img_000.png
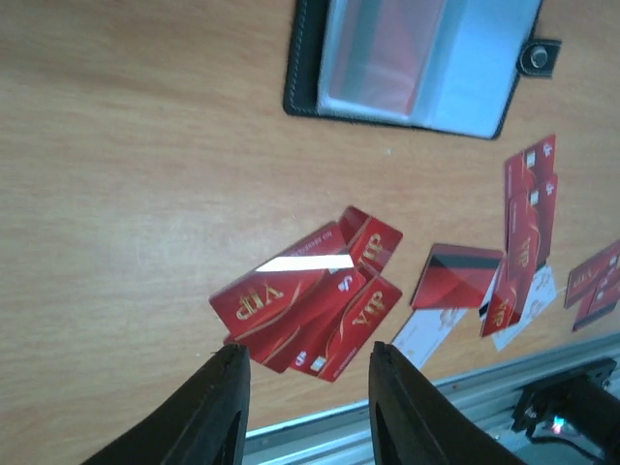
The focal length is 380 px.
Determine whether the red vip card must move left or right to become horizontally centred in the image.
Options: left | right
left

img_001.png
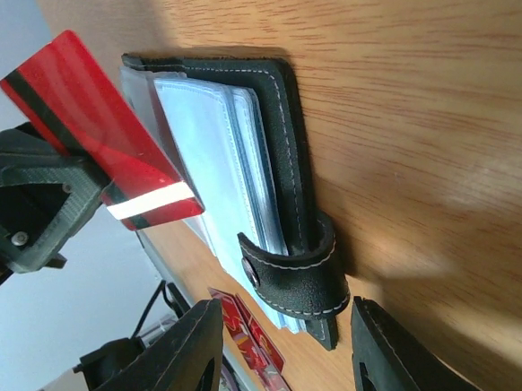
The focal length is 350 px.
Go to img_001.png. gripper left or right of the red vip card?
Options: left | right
right

